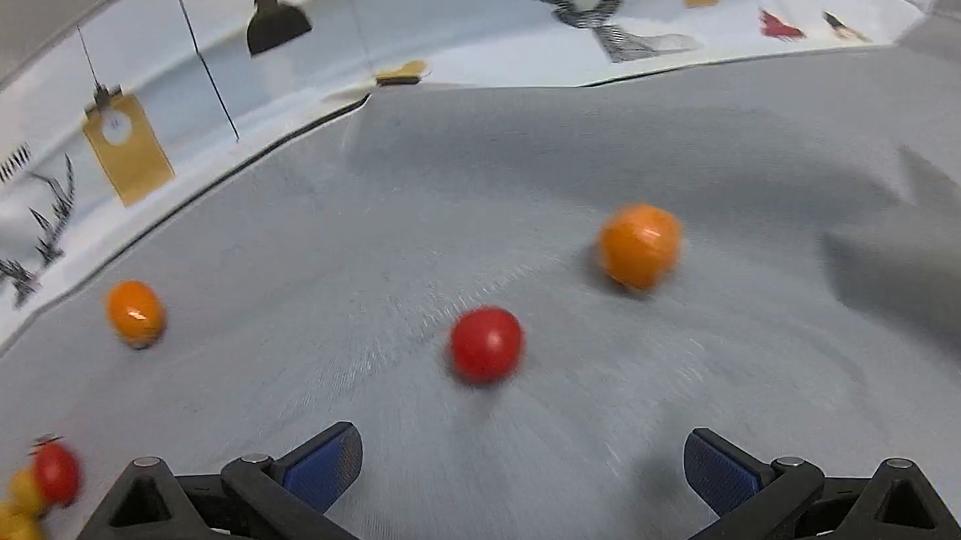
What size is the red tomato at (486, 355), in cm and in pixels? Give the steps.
Real span ≈ 2.8 cm
Edge pixels: (486, 306), (486, 385)
Span in the image = 385 − 306 = 79 px
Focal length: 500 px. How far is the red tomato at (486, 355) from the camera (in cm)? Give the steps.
Distance = focal length × real span ÷ span in the image = 500 × 2.8 ÷ 79 = 17.7 cm
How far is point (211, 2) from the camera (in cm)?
28.2
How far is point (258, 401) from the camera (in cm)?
17.8
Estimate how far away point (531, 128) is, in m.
0.258
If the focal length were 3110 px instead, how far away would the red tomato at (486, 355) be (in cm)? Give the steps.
Distance = focal length × real span ÷ span in the image = 3110 × 2.8 ÷ 79 = 110.2 cm
